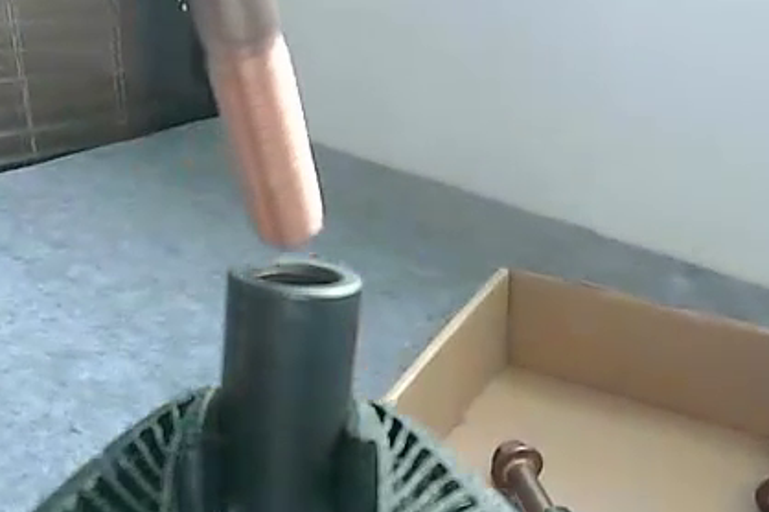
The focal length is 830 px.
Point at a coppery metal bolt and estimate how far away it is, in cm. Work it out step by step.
Position in the image: (245, 52)
Edges: (200, 34), (277, 18)
Span in pixels = √((277 - 200)² + (34 - 18)²) = 79 px
Physical span ≈ 1.0 cm
Depth = focal length · physical span / span in pixels = 830 · 1.0 / 79 = 10.5 cm
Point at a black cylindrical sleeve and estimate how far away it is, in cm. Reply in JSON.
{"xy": [293, 365], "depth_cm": 10.4}
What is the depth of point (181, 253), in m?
0.530
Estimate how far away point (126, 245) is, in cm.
54.4
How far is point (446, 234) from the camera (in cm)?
54.5
